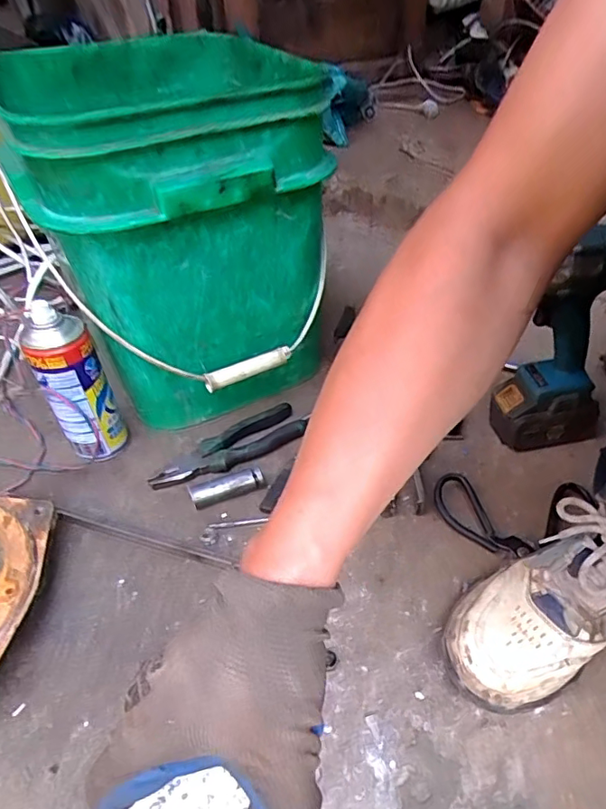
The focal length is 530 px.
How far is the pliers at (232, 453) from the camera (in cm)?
63.9
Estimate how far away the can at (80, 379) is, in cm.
58.9
